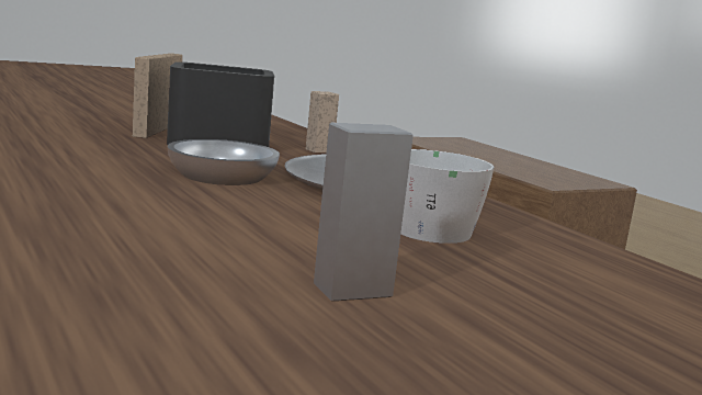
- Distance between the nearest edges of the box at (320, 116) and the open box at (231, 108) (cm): 3.5
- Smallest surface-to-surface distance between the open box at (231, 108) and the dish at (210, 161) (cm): 5.6
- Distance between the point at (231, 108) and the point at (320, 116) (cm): 8.4
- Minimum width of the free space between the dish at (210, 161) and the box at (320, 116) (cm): 10.4
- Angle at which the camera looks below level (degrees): 14
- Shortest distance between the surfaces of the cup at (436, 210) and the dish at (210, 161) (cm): 10.2
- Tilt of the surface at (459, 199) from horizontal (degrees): 81
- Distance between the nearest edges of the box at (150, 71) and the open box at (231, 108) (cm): 1.3
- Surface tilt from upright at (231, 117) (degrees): 0
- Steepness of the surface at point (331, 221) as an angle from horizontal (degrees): 90
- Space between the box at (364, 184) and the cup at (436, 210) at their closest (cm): 7.6
